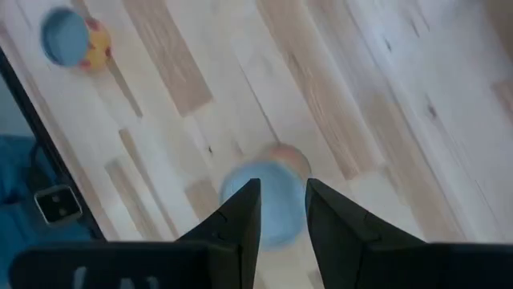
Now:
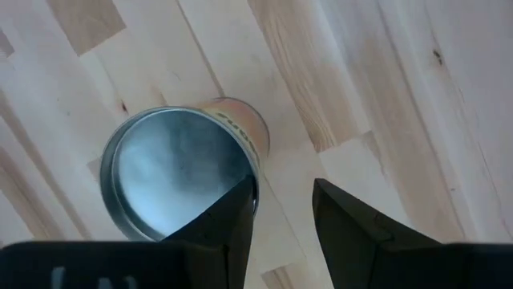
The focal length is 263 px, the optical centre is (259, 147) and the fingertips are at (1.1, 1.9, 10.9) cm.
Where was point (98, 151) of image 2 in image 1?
[192, 180]
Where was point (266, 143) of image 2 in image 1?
[308, 173]
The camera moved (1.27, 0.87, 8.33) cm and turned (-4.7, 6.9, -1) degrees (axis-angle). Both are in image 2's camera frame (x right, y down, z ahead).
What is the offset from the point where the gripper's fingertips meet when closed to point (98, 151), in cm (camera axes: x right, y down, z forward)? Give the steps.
Match in image 1: (192, 180)
Lens distortion: small
With the camera's turn undone = (192, 180) rotated by (4.7, -6.9, 1) degrees = (157, 158)
Shift in x = 157 - 98 = 59 px
Pixels from centre = 157 - 259 = -102 px
Depth = (focal length · move right - pixels from centre · move ahead) / shift = (263 · 1.27 - (-102) · 8.33) / 59 = (334.01 - (-849.66)) / 59 = 1183.67 / 59 = 20.1 cm
Right of the camera ≈ -12.5 cm
Down from the camera ≈ 0.3 cm
Offset = (right, down, depth) - fingertips = (-12.5, 0.3, 20.1) - (1.1, 1.9, 10.9) = (-13.6, -1.6, 9.2) cm
Between the fingers? no
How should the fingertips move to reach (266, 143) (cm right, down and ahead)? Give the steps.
Match in image 1: (308, 173)
Lens distortion: small
With the camera's turn undone = (308, 173) rotated by (4.7, -6.9, 1) degrees = (275, 152)
Shift in x = 275 - 266 = 9 px, too small to triangulate
Estimated depth ≈ 18.0 cm
Right of the camera = (x - centre x) · depth / focal length = (266 - 259) · 18.0 / 263 = 0.5 cm
Down from the camera = (y - centre y) · depth / focal length = (143 - 147) · 18.0 / 263 = -0.3 cm
Offset = (right, down, depth) - fingertips = (0.5, -0.3, 18.0) - (1.1, 1.9, 10.9) = (-0.6, -2.2, 7.1) cm
Between the fingers? no
